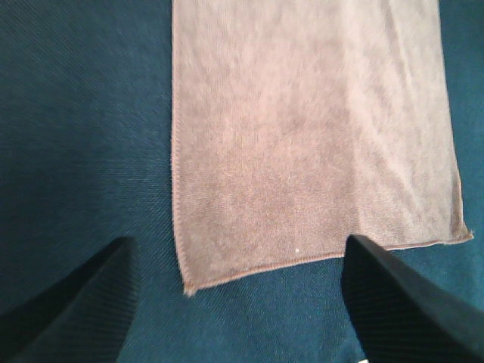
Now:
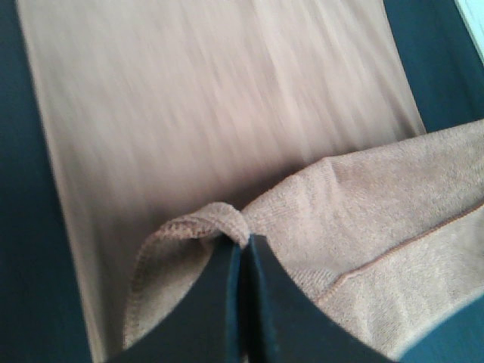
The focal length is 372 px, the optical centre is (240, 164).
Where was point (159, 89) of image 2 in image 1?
out of view
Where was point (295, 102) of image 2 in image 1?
out of view
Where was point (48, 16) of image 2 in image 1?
out of view
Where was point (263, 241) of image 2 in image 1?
on the gripper
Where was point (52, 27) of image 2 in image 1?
out of view
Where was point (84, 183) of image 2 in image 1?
out of view
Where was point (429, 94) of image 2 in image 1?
out of view
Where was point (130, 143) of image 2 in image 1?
out of view
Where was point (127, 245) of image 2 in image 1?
out of view
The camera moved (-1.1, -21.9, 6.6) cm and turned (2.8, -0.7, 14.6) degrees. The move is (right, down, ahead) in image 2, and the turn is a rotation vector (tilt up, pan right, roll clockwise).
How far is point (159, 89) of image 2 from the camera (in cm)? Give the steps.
In image 1: out of view, so can't triangulate
Depth by eye: about 23.6 cm
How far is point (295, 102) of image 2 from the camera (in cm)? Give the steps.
In image 1: out of view, so can't triangulate
Depth by eye: about 29.1 cm
